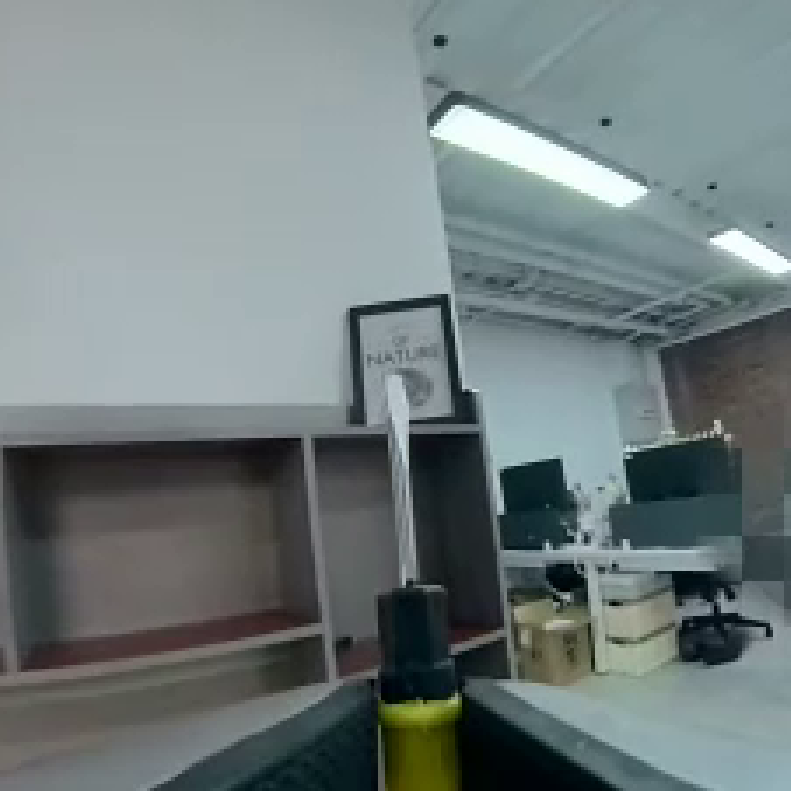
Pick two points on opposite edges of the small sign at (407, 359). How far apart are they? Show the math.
True span ≈ 14.8 cm
Edge pixels: (354, 364), (455, 356)
Span in pixels = √((455 − 354)² + (364 − 356)²) = 101 px
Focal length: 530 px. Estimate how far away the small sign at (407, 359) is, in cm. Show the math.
Depth = focal length × true span / span in pixels = 530 × 14.8 / 101 = 77.7 cm
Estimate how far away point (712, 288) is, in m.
4.385
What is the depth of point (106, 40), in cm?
64.4
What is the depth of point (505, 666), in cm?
68.2
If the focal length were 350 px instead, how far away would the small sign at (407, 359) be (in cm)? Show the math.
Depth = focal length × true span / span in pixels = 350 × 14.8 / 101 = 51.3 cm
